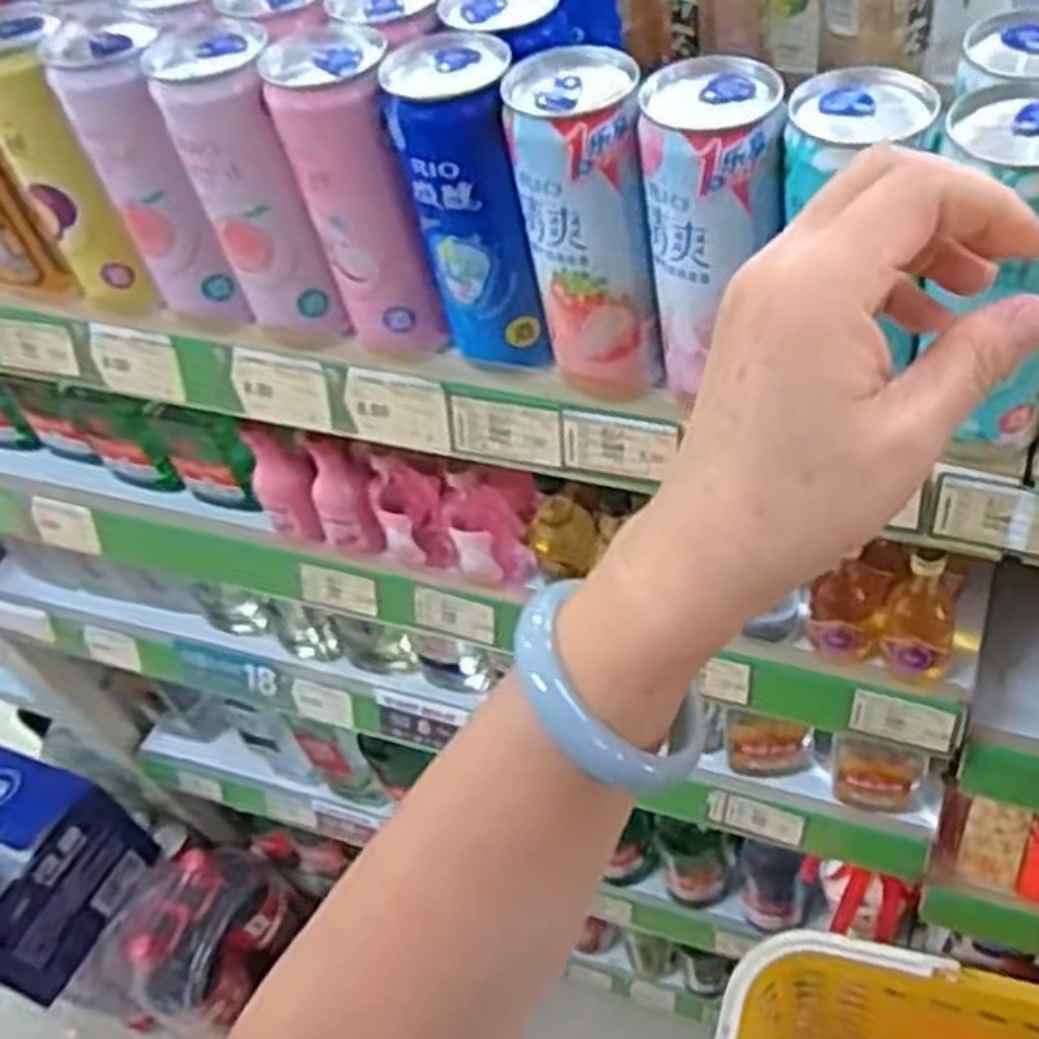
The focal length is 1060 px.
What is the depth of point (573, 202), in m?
0.441
